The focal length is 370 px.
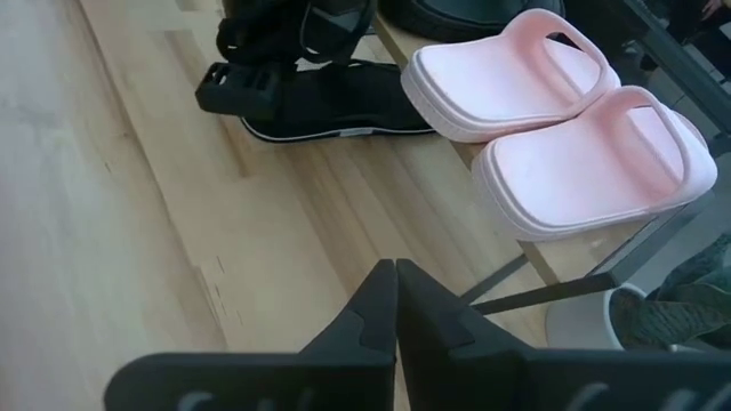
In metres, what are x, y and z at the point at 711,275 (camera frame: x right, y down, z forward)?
(0.296, 0.058, 0.312)

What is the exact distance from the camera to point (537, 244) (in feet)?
0.847

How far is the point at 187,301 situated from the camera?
290 mm

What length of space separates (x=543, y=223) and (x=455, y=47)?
0.482ft

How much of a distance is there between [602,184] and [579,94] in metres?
0.080

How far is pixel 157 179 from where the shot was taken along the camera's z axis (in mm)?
324

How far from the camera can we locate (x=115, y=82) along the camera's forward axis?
1.149 feet

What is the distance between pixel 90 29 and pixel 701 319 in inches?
24.01

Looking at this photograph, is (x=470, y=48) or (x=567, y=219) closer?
(x=567, y=219)

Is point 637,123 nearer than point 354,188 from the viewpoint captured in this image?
Yes

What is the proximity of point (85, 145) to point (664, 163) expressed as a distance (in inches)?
18.30

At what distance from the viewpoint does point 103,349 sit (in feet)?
0.837

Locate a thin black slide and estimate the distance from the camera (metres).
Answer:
(342, 109), 0.417 metres

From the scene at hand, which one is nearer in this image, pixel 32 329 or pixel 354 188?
pixel 32 329

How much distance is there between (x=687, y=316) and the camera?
0.996 feet

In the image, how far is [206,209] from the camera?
1.079 ft

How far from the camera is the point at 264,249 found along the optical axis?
1.092ft

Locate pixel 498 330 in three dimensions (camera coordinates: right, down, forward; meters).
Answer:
(0.024, 0.022, 0.065)
